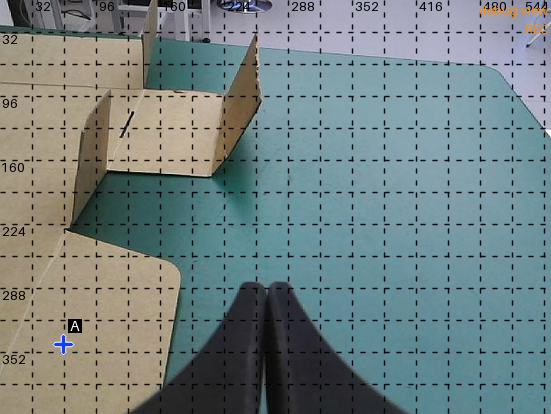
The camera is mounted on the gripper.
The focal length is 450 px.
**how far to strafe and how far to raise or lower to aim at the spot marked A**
left by 13 centimeters and down by 12 centimeters

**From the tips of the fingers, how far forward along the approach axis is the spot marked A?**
14 centimeters

